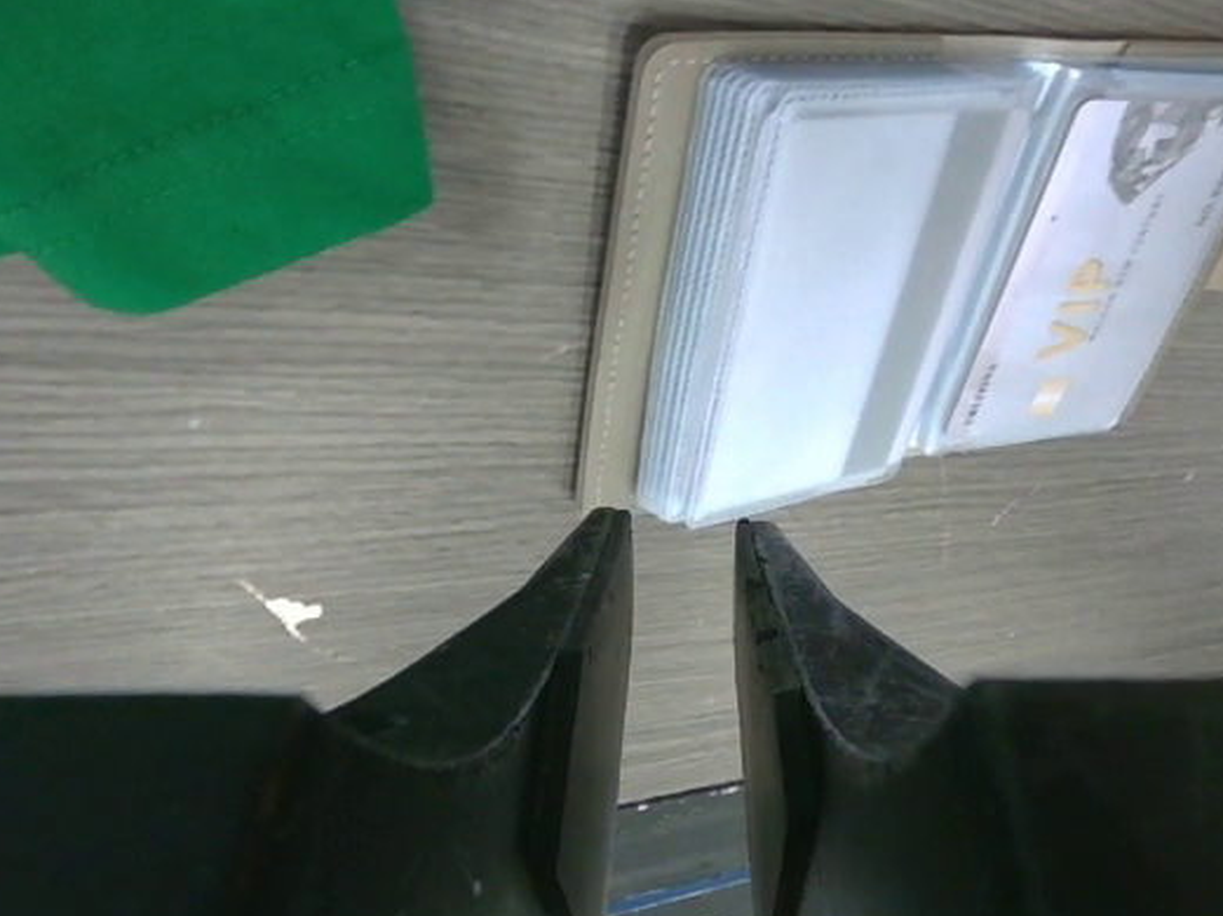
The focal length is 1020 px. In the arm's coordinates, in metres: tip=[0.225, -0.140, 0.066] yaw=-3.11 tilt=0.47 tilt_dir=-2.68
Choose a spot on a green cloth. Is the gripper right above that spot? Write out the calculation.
Green cloth: pixel (55, 59)
Going straight down, the gripper lands at: (558, 334)
Gap right in the image: about -0.060 m
Gap up in the image: about 0.066 m
Image right, in the arm's axes = (cos(yaw), sin(yaw)) = (cos(-3.11), sin(-3.11)) = (-1.000, -0.032)
Image up, in the arm's axes = (-sin(yaw), cos(yaw)) = (0.032, -1.000)
Move = gap right * image right + gap up * image up = -0.060 * (-1.000, -0.032) + 0.066 * (0.032, -1.000) = (0.062, -0.064) m
New position = tip + move = (0.225, -0.140) + (0.062, -0.064) = (0.287, -0.204) m
Length of the move = sqrt(0.062^2 + (-0.064)^2) = 0.089 m
Lined up (within 0.02 m)? 0.089 >= 0.02, so no
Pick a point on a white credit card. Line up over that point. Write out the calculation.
White credit card: pixel (1160, 156)
Going straight down, the gripper lands at: (558, 334)
Gap right in the image: about 0.127 m
Gap up in the image: about 0.017 m
Image right, in the arm's axes = (cos(yaw), sin(yaw)) = (cos(-3.11), sin(-3.11)) = (-1.000, -0.032)
Image up, in the arm's axes = (-sin(yaw), cos(yaw)) = (0.032, -1.000)
Move = gap right * image right + gap up * image up = 0.127 * (-1.000, -0.032) + 0.017 * (0.032, -1.000) = (-0.126, -0.021) m
New position = tip + move = (0.225, -0.140) + (-0.126, -0.021) = (0.099, -0.161) m
Length of the move = sqrt((-0.126)^2 + (-0.021)^2) = 0.128 m
Lined up before the move (within 0.02 m)? 0.128 >= 0.02, so no
